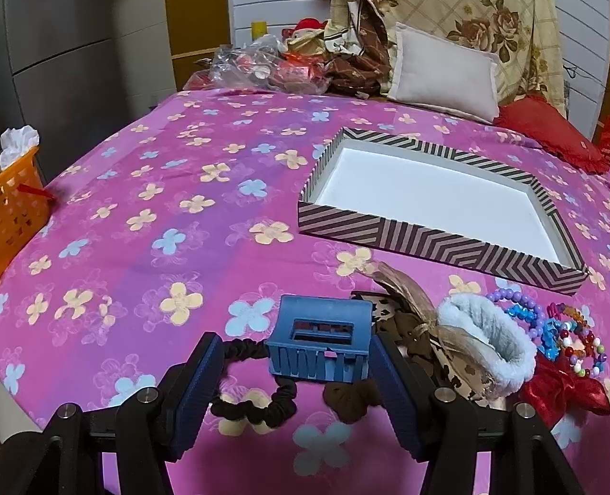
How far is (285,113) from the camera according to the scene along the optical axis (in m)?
0.607

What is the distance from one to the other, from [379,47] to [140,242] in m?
1.000

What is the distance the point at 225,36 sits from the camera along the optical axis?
1.037 m

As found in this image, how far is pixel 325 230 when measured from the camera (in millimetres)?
282

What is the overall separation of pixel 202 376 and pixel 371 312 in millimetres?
127

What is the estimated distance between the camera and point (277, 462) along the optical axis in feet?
0.463

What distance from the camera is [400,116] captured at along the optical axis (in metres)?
0.613

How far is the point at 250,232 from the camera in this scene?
29.9 centimetres

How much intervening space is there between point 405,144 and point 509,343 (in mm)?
345

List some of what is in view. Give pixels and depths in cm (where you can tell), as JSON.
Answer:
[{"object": "small brown fabric flower", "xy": [350, 400], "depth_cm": 16.0}, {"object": "black ruffled fabric hair tie", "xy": [255, 391]}]

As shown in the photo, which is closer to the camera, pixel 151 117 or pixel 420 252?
pixel 420 252

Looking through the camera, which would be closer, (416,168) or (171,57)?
(416,168)

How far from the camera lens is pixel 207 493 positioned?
4.80 inches

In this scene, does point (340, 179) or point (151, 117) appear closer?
point (340, 179)

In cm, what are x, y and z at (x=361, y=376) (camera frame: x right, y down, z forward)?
(3.5, 7.9, 16.6)

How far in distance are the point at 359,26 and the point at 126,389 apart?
112.2 centimetres

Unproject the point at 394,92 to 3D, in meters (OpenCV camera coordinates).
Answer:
(0.303, -0.523, 0.859)

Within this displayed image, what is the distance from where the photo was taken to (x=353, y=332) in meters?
0.179
